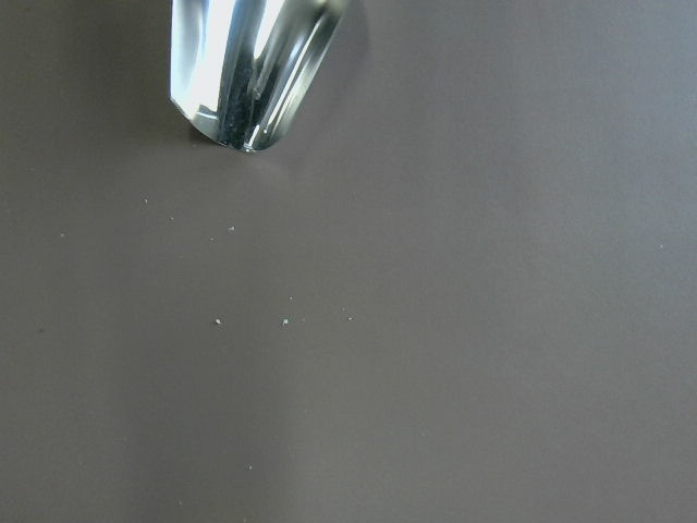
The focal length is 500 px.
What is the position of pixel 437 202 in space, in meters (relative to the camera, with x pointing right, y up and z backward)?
(0.051, 0.034, -0.296)

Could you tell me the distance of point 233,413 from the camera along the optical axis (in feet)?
0.976

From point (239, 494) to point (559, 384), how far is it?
0.650ft

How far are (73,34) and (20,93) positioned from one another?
0.158ft

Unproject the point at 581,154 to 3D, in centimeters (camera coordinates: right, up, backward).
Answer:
(13.5, 6.2, -29.4)

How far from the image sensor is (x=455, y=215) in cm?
29.6

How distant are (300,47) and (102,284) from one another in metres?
0.180

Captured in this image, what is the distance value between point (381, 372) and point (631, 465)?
0.154m

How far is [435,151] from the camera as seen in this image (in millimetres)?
296

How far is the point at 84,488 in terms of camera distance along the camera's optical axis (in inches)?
11.77

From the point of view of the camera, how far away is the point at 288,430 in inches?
11.67

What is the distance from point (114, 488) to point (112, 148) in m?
0.203

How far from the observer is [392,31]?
0.977 ft

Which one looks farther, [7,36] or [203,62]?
[7,36]

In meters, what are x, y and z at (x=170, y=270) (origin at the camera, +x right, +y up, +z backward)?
(-0.107, -0.006, -0.300)

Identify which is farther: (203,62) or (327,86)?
(327,86)

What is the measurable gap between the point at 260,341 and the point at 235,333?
1.6cm

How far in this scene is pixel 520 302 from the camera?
29.4 centimetres

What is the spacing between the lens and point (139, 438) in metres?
0.299

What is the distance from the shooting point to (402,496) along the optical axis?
0.294 metres
